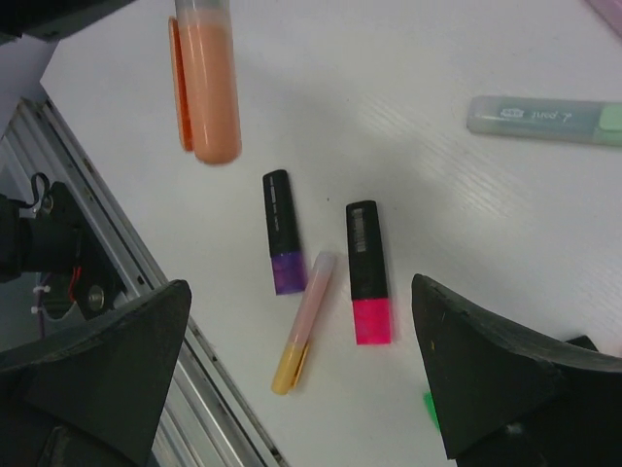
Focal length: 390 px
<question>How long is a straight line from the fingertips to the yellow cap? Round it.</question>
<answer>approximately 16 cm</answer>
